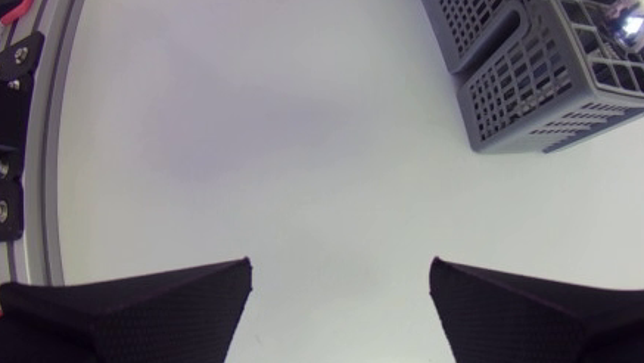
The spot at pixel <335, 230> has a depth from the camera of 203mm.
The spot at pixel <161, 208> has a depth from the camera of 200mm.
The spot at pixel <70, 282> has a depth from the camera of 186mm.
